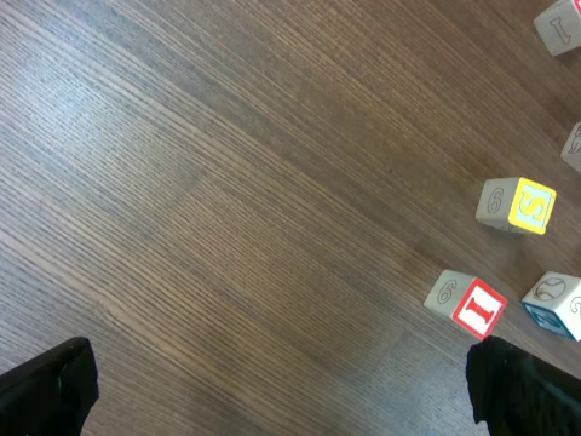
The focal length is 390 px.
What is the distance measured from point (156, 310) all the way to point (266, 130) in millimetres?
123

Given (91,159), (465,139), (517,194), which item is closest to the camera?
(91,159)

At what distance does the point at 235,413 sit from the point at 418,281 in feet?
0.47

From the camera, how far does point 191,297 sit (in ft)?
0.75

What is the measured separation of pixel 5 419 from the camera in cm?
6.5

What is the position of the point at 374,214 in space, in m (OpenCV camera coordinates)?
(0.054, -0.002, 0.253)

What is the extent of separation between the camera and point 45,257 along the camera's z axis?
21.1 cm

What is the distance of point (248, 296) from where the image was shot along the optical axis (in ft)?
0.77

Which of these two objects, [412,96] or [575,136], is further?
[575,136]

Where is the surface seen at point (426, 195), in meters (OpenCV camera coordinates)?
(0.091, -0.015, 0.261)

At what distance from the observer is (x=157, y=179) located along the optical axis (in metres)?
0.22

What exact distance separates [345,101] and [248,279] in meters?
0.13

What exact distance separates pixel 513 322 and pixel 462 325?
0.07 metres

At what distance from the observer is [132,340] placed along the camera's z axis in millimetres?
222

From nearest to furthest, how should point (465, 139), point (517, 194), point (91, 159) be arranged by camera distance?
point (91, 159), point (517, 194), point (465, 139)

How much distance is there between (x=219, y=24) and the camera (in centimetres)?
22.9

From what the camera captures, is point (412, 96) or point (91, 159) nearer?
point (91, 159)

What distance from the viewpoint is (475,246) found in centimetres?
27.1

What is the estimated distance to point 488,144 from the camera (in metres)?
0.27

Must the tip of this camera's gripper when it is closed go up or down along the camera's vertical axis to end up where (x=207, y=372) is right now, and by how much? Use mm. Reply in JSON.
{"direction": "down", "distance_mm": 57}

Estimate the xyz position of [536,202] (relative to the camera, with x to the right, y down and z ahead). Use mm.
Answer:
(154, -9, 244)

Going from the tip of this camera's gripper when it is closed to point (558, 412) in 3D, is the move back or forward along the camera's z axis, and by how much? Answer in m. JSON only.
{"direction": "back", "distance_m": 0.027}

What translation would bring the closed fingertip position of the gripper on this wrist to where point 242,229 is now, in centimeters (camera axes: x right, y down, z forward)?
(-2.7, -2.7, 13.9)

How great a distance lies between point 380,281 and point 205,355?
0.12 m

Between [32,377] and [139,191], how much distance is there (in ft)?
0.52

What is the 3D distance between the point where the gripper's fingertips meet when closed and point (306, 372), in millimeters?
163
